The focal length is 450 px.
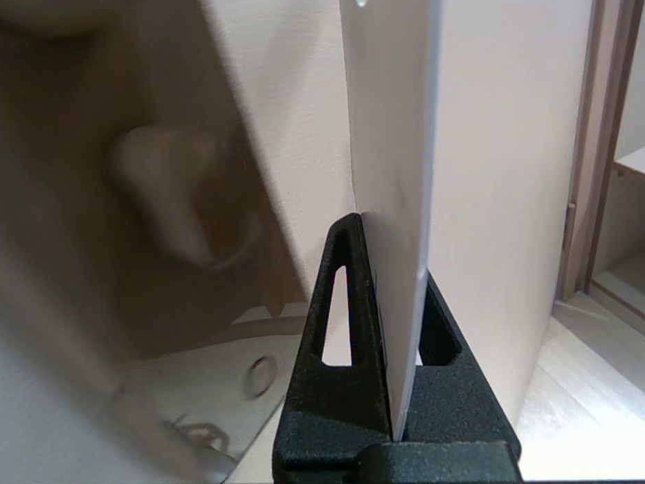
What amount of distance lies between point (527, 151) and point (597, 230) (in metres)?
0.52

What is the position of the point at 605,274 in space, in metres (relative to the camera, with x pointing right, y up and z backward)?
(0.697, -0.081, -1.107)

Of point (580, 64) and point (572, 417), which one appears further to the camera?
point (572, 417)

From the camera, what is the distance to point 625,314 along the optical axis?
1.07 metres

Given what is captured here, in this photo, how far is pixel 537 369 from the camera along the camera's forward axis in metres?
1.05

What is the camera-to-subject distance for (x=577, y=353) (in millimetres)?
1052

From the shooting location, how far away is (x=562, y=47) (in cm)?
66.6

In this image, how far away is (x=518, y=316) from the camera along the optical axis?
0.81m

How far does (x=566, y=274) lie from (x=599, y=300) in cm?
12.0

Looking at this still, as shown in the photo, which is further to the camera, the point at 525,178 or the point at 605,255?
the point at 605,255

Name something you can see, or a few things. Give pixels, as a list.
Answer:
- sign (394, 172)

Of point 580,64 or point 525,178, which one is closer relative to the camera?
point 525,178

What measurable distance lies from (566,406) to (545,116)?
0.65 m

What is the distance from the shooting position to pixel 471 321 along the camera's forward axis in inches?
23.25

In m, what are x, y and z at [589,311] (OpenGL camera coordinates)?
(0.664, -0.175, -1.118)

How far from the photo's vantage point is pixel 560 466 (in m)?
0.89

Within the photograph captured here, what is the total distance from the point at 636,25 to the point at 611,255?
1.833 ft

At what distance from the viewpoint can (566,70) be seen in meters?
0.71
